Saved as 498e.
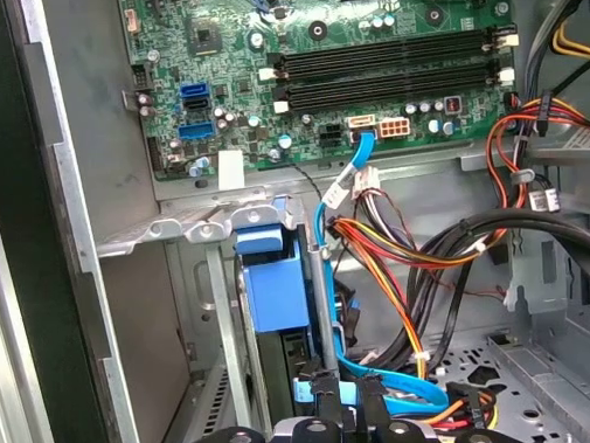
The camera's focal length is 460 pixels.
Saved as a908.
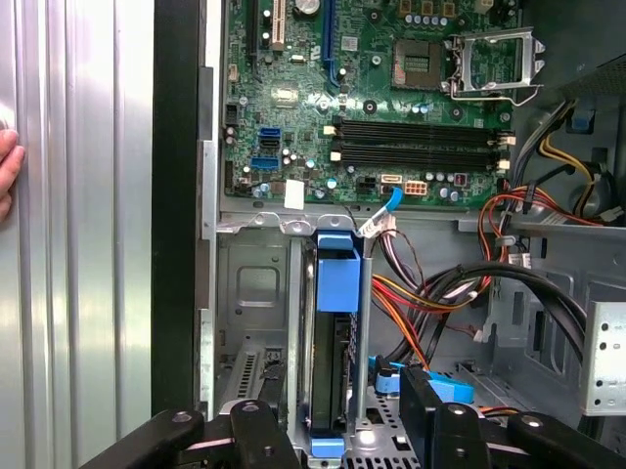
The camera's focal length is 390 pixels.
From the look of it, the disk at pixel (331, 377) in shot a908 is 0.20 meters from the camera.
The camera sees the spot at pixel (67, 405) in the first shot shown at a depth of 0.17 meters.
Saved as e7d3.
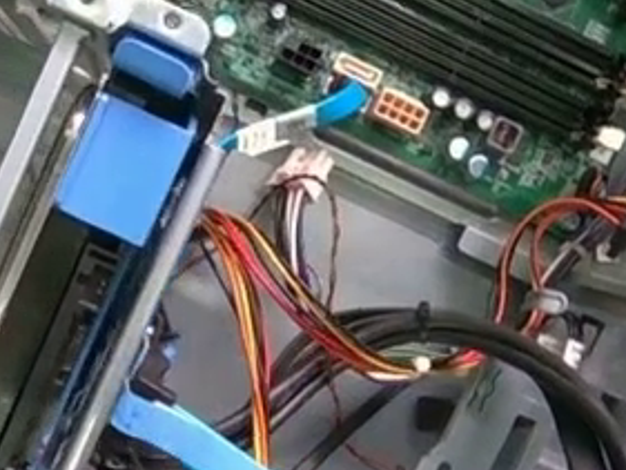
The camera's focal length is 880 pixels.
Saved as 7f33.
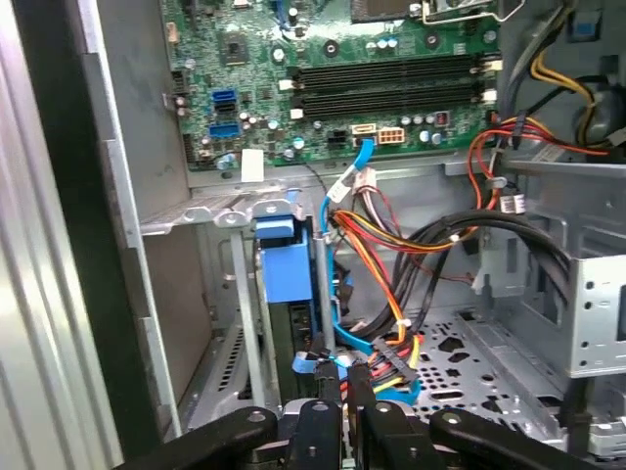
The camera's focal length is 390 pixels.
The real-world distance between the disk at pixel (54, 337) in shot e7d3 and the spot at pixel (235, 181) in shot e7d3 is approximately 0.16 meters.
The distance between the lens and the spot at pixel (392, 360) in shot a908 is 0.29 meters.
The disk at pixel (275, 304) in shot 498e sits 0.18 meters from the camera.
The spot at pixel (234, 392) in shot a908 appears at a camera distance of 0.26 meters.
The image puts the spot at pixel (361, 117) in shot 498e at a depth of 0.30 meters.
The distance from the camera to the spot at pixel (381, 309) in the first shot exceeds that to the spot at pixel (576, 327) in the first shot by 0.07 meters.
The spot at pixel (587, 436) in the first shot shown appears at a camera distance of 0.21 meters.
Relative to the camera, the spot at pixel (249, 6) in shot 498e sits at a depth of 0.30 meters.
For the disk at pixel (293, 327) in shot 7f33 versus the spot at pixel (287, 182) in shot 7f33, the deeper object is the spot at pixel (287, 182) in shot 7f33.
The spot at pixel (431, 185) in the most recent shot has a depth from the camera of 0.33 meters.
